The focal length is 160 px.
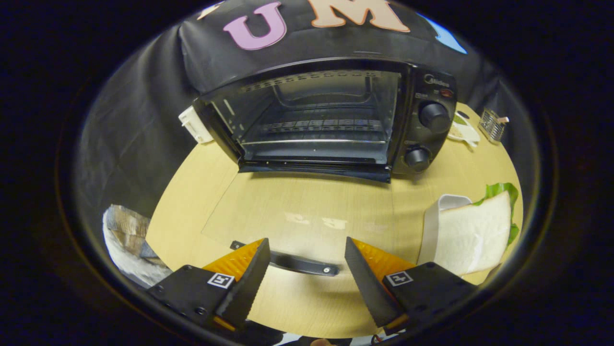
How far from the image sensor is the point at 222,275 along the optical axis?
6.5 centimetres

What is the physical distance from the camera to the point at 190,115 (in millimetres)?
343

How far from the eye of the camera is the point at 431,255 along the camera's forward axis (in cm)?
11.9

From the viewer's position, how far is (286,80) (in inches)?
5.51

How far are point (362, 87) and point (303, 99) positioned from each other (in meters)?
0.155

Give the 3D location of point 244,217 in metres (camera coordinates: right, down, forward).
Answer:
(-0.118, 0.080, 0.258)

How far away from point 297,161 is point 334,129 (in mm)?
102

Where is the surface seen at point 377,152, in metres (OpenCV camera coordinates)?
(0.108, -0.050, 0.237)

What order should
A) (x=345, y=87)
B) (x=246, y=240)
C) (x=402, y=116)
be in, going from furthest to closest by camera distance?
(x=345, y=87) → (x=246, y=240) → (x=402, y=116)

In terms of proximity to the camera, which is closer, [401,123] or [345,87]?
[401,123]

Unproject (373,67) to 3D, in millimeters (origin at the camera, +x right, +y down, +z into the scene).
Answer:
(60, -121, 103)

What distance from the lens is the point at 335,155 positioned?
25.7 cm

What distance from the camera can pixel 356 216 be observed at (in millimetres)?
218

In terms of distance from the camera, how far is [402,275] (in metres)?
0.062

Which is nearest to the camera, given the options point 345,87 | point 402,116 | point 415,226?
point 402,116

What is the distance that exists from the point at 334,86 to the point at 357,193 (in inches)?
11.90

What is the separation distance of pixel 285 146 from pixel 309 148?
0.049 m

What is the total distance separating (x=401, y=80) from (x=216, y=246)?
1.296 feet

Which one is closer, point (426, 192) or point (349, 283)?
point (349, 283)

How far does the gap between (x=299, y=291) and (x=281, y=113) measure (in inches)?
16.73

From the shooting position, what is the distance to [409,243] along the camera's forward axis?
0.172 meters

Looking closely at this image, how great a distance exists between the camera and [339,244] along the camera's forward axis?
0.654 ft

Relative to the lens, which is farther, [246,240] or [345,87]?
[345,87]
